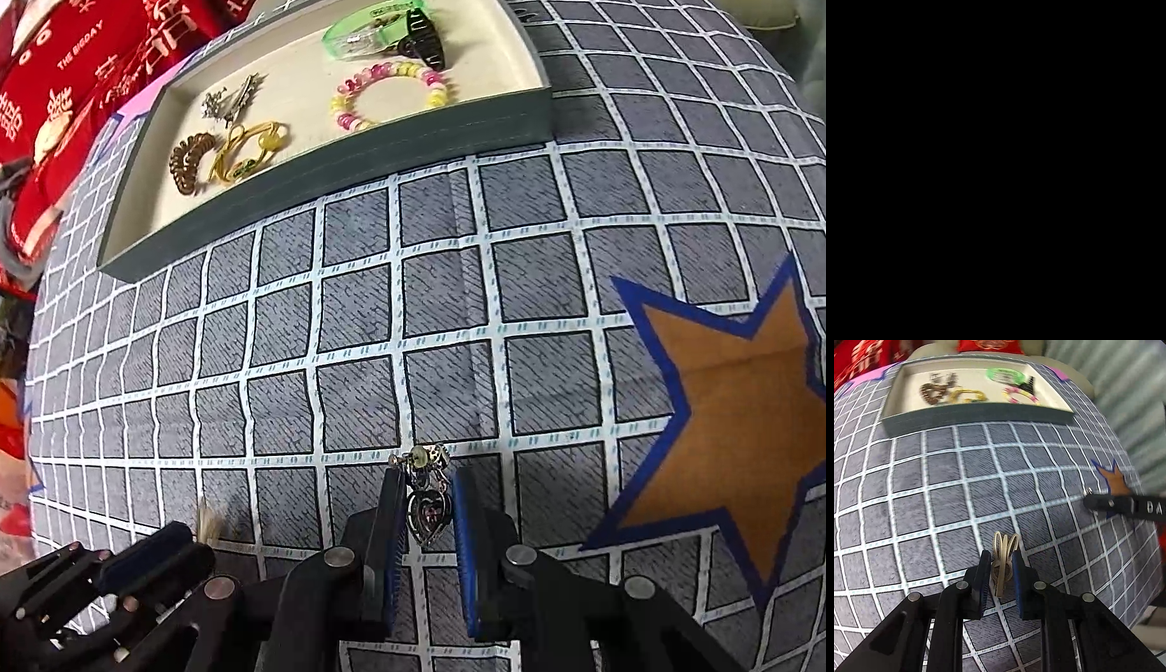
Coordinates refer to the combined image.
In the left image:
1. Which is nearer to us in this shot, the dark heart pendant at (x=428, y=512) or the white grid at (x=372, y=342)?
The dark heart pendant.
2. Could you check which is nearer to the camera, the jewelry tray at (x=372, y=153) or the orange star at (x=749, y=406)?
The orange star.
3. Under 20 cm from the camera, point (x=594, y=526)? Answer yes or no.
Yes.
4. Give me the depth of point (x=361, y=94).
Roughly 20.4 cm.
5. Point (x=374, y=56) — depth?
Roughly 21.4 cm.
